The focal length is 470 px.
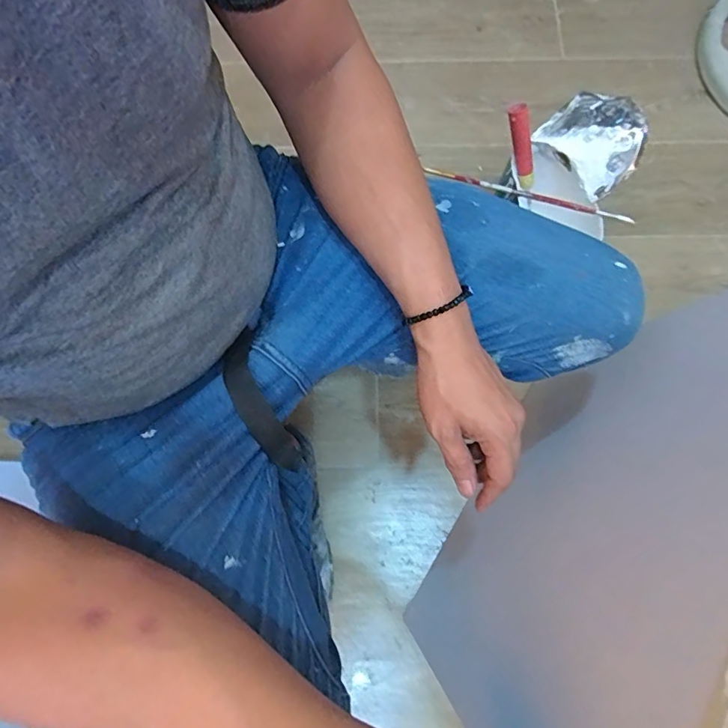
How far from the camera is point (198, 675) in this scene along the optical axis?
0.251m

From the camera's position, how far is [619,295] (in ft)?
1.349

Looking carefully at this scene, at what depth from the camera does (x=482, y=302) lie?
418mm

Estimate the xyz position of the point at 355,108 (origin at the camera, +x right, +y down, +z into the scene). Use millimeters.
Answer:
(-6, -190, 348)

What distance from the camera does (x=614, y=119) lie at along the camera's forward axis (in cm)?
60.8

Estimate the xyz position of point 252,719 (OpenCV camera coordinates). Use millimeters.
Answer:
(-59, 187, 246)

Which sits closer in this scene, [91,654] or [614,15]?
[91,654]

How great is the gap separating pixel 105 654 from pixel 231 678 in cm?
6.6

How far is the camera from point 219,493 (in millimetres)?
364

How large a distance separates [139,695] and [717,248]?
105.5 cm

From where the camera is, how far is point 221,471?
1.210 ft

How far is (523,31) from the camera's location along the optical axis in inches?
38.75

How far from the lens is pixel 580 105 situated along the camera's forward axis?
63.4 cm

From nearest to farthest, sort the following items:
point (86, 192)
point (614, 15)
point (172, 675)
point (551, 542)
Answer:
1. point (86, 192)
2. point (172, 675)
3. point (551, 542)
4. point (614, 15)

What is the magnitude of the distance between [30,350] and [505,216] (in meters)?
0.379

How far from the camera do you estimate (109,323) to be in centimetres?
28.6

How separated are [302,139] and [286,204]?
65mm

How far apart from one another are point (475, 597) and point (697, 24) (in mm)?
1189

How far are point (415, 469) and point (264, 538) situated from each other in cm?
42.6

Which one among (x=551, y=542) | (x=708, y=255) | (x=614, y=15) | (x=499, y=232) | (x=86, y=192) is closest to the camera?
(x=86, y=192)

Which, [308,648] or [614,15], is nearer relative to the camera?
[308,648]

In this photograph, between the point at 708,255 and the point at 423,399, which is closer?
the point at 423,399

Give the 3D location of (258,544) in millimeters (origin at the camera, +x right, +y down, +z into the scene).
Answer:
(-82, 140, 364)
